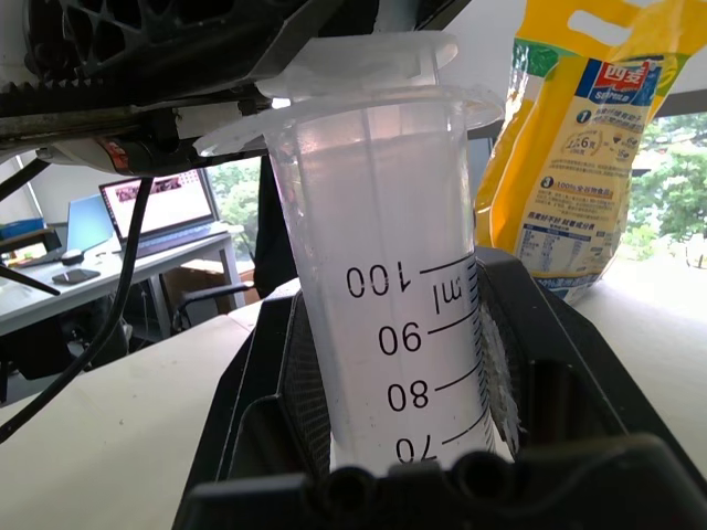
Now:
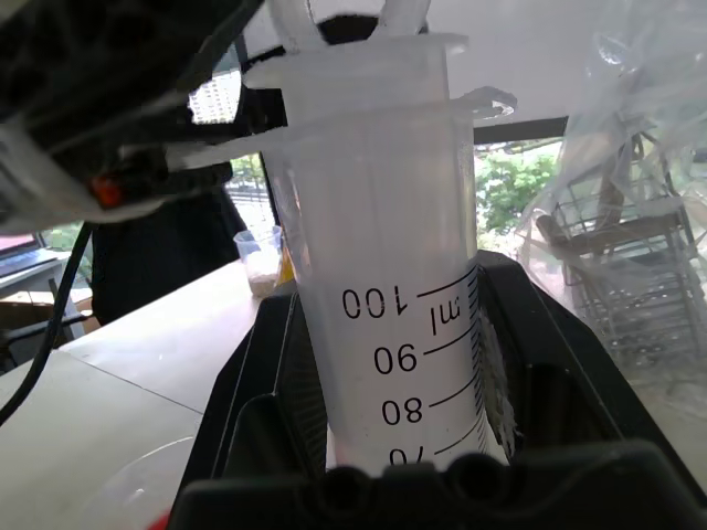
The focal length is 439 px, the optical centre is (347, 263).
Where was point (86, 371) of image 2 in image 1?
hidden
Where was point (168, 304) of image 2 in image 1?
hidden
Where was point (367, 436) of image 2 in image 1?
moved
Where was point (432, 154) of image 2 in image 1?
moved
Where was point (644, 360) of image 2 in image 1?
out of view
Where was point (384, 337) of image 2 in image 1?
moved
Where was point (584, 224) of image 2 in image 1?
out of view
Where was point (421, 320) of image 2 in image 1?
moved
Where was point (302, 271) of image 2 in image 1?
moved
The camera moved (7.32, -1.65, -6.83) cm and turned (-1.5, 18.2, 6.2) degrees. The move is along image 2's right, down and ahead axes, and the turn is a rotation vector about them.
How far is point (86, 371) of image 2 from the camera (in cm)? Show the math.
In image 1: hidden, so can't triangulate
Depth ~ 50.9 cm
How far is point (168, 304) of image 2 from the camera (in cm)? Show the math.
In image 1: hidden, so can't triangulate
Depth ~ 66.2 cm
